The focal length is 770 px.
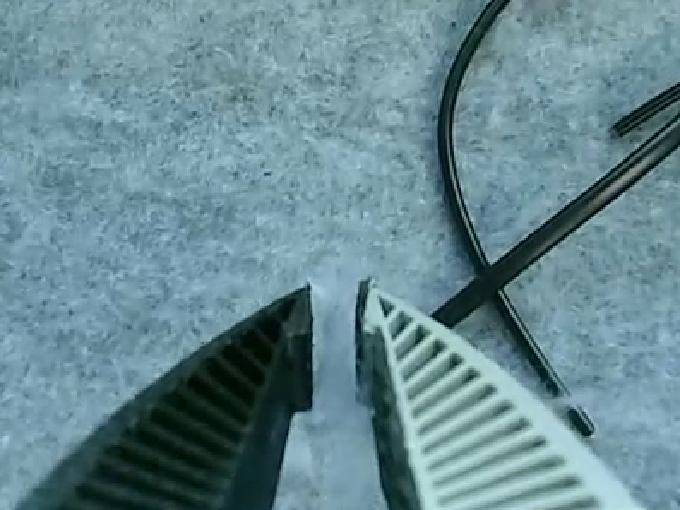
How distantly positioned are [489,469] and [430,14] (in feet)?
0.383

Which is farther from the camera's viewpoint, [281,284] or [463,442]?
[281,284]

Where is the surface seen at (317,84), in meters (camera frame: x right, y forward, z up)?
(-0.005, 0.176, 0.039)

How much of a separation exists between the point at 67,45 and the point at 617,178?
0.127m

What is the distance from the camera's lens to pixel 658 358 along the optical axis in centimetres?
16.6

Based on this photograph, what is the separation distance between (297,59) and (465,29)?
4.0 centimetres

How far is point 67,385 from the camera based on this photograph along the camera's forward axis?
0.170 meters

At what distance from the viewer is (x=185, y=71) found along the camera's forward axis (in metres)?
0.178

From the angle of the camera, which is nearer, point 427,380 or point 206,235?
point 427,380

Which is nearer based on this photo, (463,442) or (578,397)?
(463,442)

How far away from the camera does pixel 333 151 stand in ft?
0.571

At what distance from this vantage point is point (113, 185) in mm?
175

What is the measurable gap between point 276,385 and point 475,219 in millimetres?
74

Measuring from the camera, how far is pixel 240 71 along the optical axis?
17.7 cm

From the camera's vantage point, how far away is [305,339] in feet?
0.410

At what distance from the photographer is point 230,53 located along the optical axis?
7.01 inches

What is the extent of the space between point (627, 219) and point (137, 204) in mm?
109

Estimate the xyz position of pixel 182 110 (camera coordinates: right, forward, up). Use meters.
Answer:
(-0.036, 0.177, 0.033)

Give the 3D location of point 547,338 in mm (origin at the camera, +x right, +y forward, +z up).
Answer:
(45, 167, -18)

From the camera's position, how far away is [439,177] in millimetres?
173

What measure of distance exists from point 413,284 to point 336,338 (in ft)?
0.067
